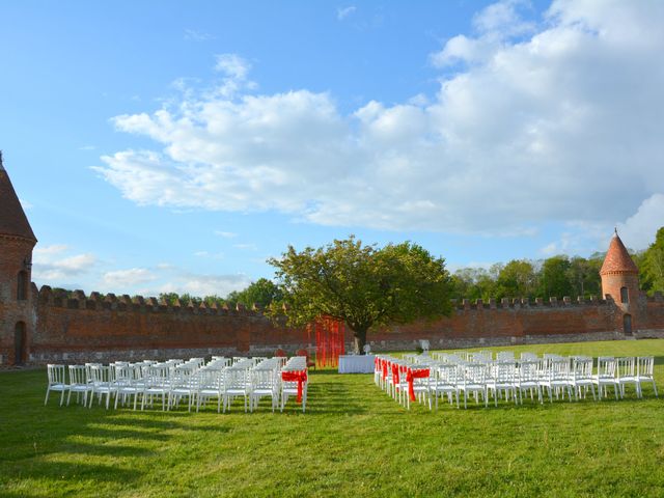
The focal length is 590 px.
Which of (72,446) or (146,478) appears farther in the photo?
(72,446)

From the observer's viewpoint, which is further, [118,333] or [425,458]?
[118,333]

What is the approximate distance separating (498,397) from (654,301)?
137 feet

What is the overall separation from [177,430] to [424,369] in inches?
179

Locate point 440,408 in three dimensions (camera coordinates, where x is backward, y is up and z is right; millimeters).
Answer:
(-11047, -2957, 2013)

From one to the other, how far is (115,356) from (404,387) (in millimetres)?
22407

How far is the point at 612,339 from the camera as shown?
151ft

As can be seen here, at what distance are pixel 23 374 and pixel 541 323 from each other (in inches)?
1421

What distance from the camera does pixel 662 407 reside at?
10328mm

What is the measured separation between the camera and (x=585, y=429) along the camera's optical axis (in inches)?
338

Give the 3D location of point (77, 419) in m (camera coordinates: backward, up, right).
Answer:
(-10.41, -2.99, -4.46)

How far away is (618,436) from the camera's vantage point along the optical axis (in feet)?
26.2

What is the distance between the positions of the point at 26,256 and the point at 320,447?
21.9 meters

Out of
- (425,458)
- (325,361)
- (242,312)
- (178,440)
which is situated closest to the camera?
(425,458)

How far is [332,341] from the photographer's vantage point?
27.0 metres

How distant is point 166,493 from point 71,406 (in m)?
7.40

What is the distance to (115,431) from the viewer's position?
923 cm

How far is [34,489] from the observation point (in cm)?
617

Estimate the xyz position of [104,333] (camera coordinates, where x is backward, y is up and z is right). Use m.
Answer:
(-30.22, -4.29, -11.57)

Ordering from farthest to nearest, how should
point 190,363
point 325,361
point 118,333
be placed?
point 118,333 → point 325,361 → point 190,363

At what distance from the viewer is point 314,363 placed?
24.9 meters

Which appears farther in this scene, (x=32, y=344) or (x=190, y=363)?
(x=32, y=344)

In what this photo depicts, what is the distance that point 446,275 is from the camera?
83.6 feet
